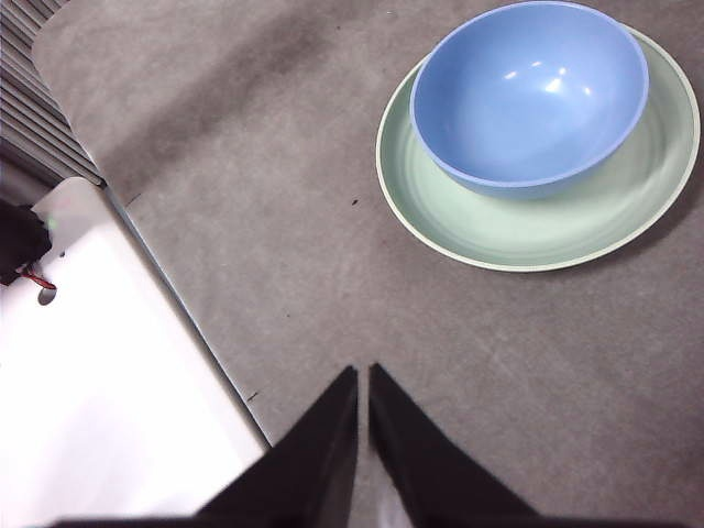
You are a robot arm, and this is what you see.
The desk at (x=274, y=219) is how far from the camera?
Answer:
391 millimetres.
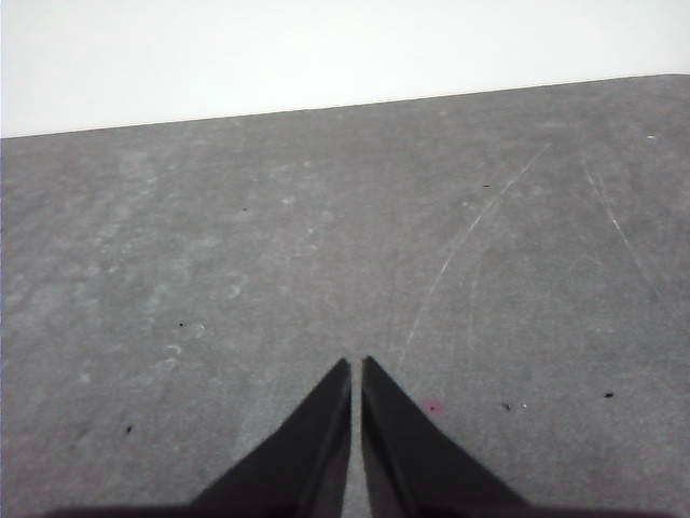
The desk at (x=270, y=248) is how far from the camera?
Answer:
395 millimetres.
